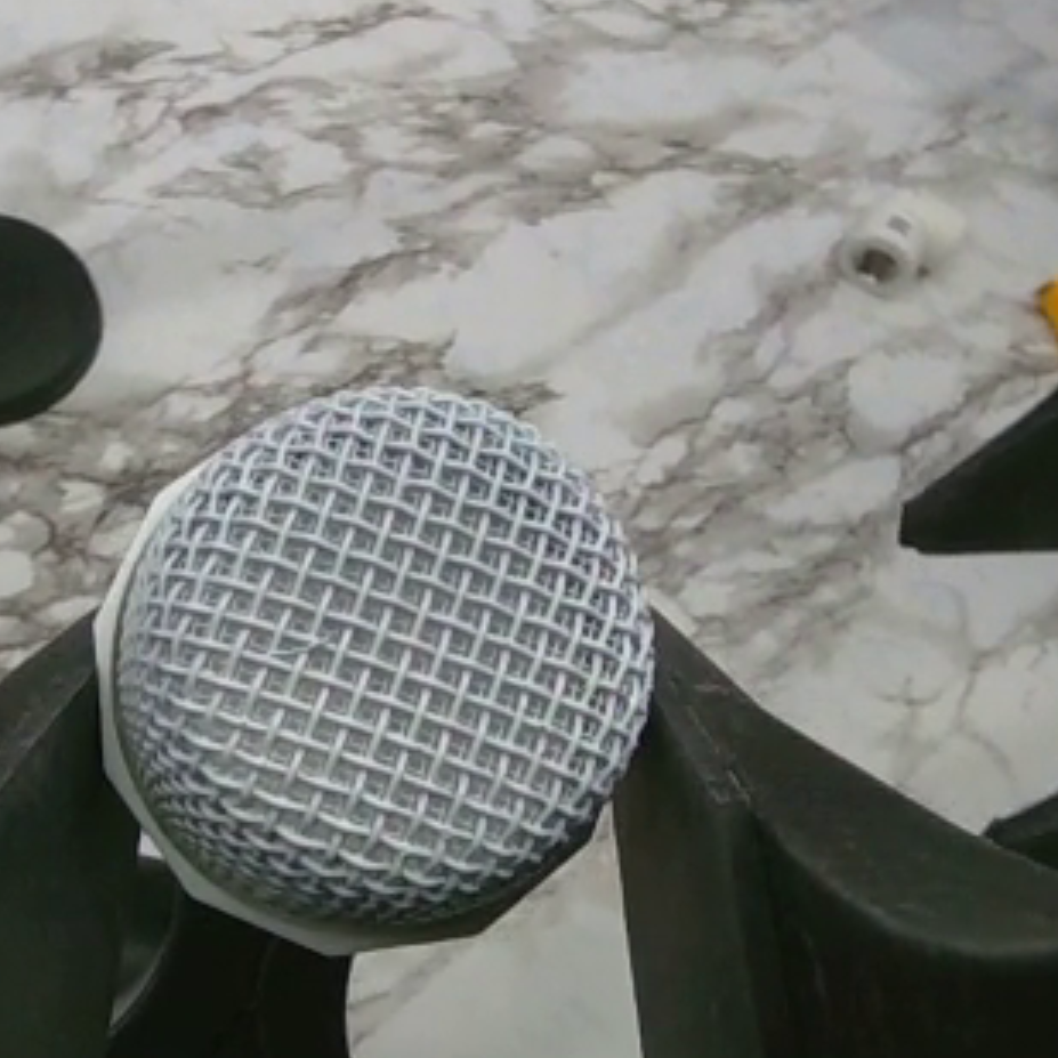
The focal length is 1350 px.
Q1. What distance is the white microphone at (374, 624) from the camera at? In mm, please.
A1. 116 millimetres.

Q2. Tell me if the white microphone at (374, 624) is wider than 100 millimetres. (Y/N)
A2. N.

